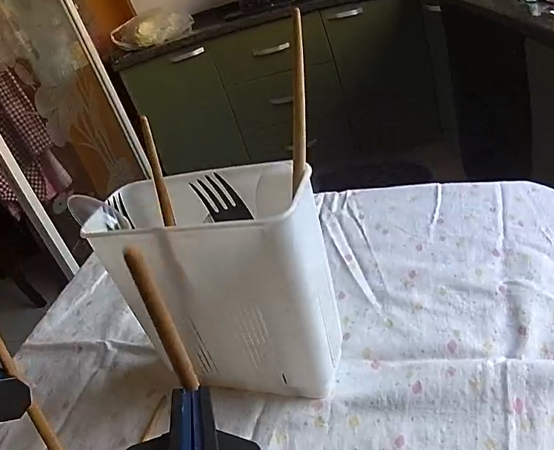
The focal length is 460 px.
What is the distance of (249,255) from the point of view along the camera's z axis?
243 millimetres

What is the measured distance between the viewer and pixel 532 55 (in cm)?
83.8

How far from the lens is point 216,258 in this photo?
0.825ft

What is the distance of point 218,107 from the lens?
191.1 centimetres

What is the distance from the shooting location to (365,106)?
189.3cm

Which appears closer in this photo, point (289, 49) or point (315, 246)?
point (315, 246)

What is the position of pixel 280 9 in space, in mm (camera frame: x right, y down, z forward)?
(49, -855, 1673)

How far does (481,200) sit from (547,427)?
271 millimetres

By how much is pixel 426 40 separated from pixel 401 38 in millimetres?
104

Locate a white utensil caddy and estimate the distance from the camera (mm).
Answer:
[260,294], 260 mm

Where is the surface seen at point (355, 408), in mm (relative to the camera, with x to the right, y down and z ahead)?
(59, 124, 296)

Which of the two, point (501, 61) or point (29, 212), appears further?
point (29, 212)

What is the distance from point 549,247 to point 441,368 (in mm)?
181

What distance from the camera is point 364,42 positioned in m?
1.727

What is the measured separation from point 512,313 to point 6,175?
1191mm

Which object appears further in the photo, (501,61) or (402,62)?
(402,62)

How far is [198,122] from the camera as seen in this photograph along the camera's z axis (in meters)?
1.949

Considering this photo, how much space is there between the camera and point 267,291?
0.257 metres
